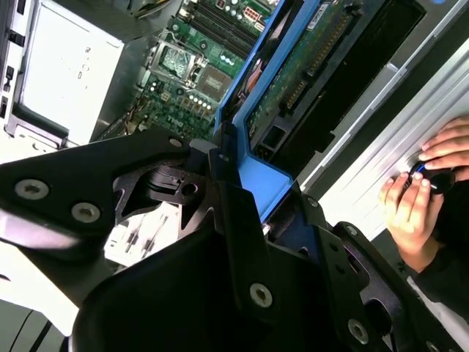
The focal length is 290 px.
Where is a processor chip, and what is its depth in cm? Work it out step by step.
Pixel: (214, 83)
Edges: (207, 94), (220, 71)
Size in the image = √((220 − 207)² + (94 − 71)²) = 26 px
True size ≈ 4.0 cm
Depth = focal length × true size / size in the image = 290 × 4.0 / 26 = 44.6 cm
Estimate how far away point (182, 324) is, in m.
0.059
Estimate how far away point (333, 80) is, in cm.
11.8
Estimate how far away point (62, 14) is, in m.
0.260
